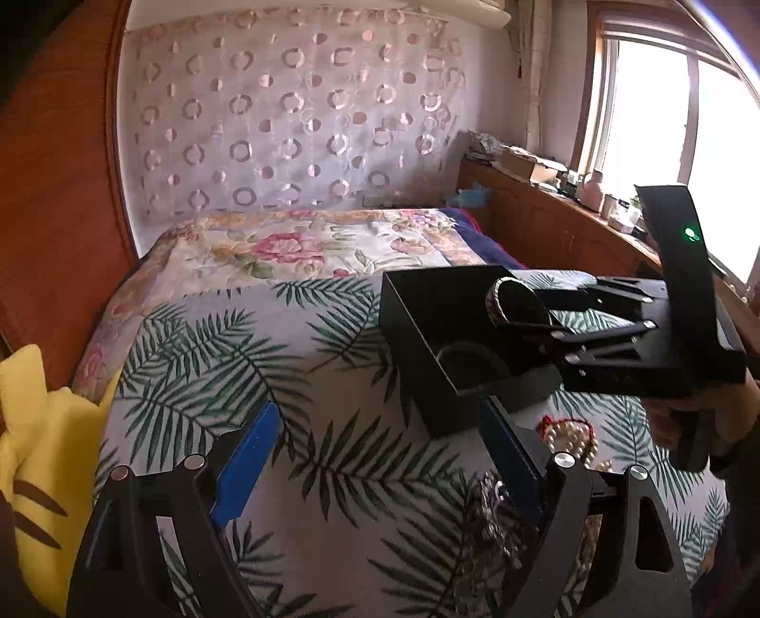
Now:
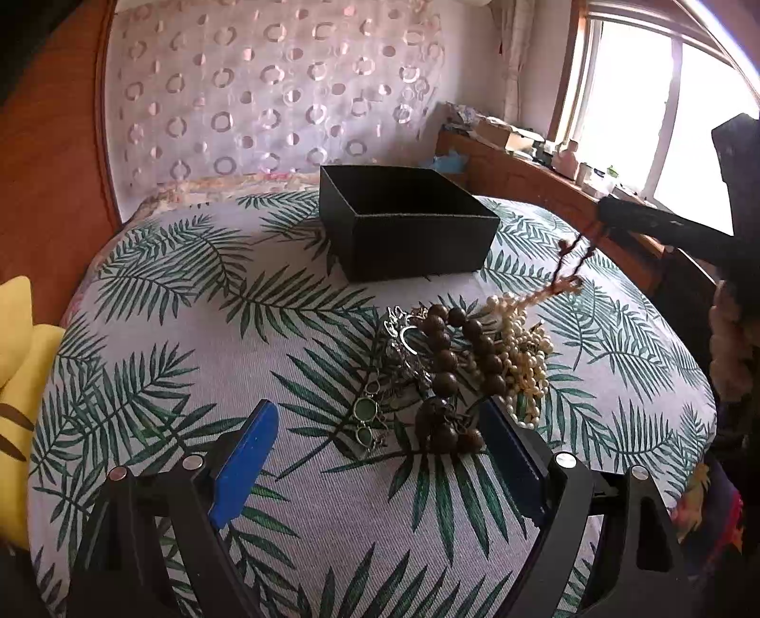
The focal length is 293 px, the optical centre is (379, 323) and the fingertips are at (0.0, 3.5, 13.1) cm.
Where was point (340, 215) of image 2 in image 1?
[413, 349]
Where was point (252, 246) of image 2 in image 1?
[308, 375]
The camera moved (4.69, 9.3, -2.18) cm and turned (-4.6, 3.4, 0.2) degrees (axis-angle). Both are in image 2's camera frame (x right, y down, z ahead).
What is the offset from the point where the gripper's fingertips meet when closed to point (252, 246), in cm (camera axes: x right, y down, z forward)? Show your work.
In image 1: (308, 375)
Lens distortion: too large to triangulate
Depth ≈ 24.1 cm
Right of the camera ≈ -11.5 cm
Down from the camera ≈ -7.0 cm
From the fingertips = (right, down, depth) − fingertips = (-11.5, -7.0, 24.1) − (0.0, 3.5, 13.1) = (-11.5, -10.5, 11.0) cm
If I closed now, would that point be between the fingertips? no
